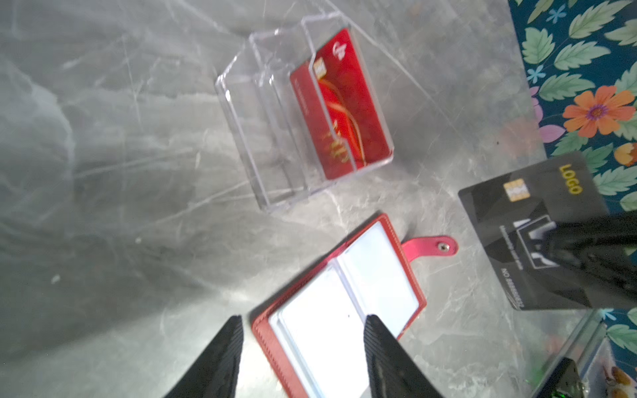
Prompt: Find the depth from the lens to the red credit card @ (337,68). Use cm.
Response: 15.7 centimetres

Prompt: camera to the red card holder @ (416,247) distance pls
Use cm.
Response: 23.8 centimetres

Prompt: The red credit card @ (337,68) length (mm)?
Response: 86 millimetres

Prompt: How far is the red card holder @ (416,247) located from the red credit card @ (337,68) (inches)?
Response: 7.3 inches

